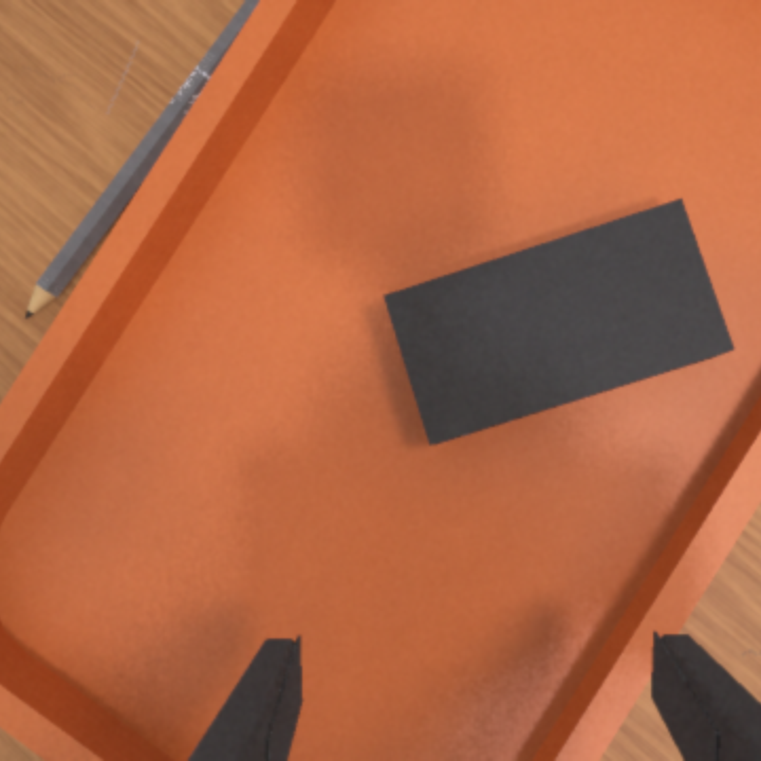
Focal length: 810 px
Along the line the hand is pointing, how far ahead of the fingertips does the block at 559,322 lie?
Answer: ~4.7 cm
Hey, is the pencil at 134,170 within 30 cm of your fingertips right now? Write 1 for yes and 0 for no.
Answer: 1
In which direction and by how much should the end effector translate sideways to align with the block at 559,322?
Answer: Right by 2.1 cm
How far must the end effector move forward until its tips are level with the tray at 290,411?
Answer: ~6.8 cm
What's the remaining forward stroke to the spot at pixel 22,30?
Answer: ~10.3 cm
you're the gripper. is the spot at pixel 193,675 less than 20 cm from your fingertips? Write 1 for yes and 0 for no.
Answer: 1
